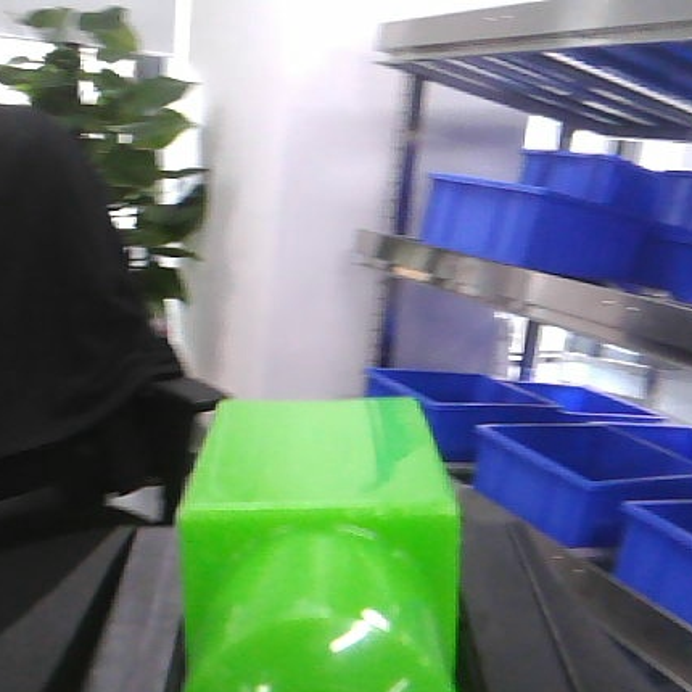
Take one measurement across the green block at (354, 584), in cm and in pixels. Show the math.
True size ≈ 2.9 cm
Edge pixels: (182, 584), (459, 584)
Size in the image = 459 − 182 = 277 px
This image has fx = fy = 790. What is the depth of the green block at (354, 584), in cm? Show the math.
Depth = focal length × true size / size in the image = 790 × 2.9 / 277 = 8.3 cm
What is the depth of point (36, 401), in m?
1.219
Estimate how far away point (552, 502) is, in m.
1.417
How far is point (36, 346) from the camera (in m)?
1.260
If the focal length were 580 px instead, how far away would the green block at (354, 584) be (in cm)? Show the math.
Depth = focal length × true size / size in the image = 580 × 2.9 / 277 = 6.1 cm
